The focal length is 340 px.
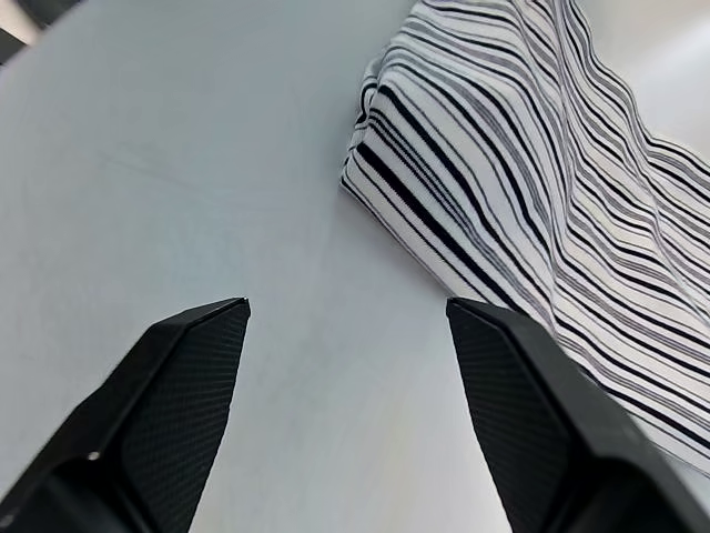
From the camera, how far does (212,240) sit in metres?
0.155

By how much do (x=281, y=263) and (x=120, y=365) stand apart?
106 mm

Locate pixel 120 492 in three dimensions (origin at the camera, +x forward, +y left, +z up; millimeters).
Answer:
(54, 37, -33)

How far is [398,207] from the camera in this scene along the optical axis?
17.4cm

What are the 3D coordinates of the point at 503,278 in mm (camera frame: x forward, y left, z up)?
(180, -81, 5)

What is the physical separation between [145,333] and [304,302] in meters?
0.098

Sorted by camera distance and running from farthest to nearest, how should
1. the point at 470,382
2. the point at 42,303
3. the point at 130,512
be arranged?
the point at 42,303, the point at 470,382, the point at 130,512

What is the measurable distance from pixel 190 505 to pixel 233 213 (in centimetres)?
12.4

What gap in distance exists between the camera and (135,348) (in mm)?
65

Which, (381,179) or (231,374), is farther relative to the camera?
(381,179)

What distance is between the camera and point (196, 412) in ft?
0.236

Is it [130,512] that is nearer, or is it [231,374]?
[130,512]

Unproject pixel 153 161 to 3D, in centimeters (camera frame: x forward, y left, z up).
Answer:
(15.2, 8.9, 5.6)

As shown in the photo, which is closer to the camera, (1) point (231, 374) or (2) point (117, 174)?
(1) point (231, 374)

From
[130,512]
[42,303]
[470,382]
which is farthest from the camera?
[42,303]

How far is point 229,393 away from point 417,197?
0.412 feet

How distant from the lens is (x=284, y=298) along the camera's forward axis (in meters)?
0.162

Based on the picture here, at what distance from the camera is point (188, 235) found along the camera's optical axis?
0.152m

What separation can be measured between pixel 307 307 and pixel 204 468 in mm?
94

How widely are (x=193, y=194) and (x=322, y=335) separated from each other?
8.9 cm

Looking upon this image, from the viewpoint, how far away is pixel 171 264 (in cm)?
14.6

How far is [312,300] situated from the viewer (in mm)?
166

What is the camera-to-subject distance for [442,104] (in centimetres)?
16.0
